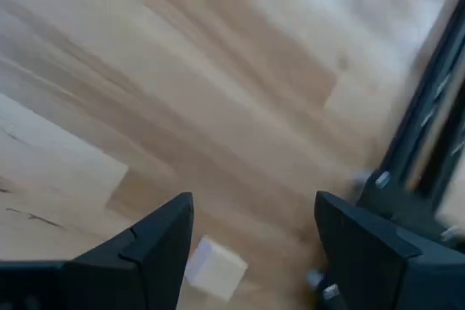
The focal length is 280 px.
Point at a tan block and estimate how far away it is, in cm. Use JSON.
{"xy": [214, 267], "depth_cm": 23.7}
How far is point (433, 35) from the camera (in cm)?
32.4
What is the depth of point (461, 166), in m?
0.35
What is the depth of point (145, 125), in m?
0.21
